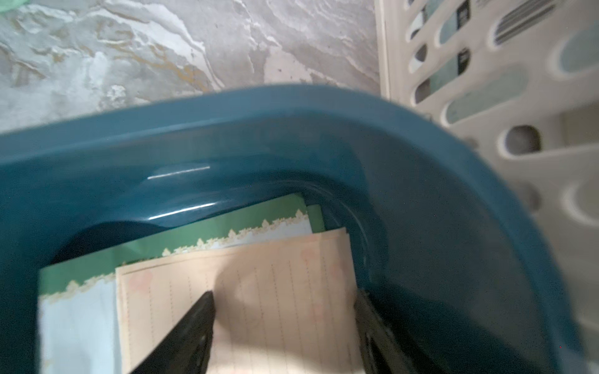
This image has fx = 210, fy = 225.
Relative to the camera, the point at (297,352) sits at a depth of 0.09 metres.
Relative to the camera, the point at (96,22) sits at a depth of 0.11 metres.
Relative to the camera, the point at (212,310) sits at a depth of 0.09 metres.
Relative to the camera, the point at (255,350) sits at a depth of 0.09 metres.
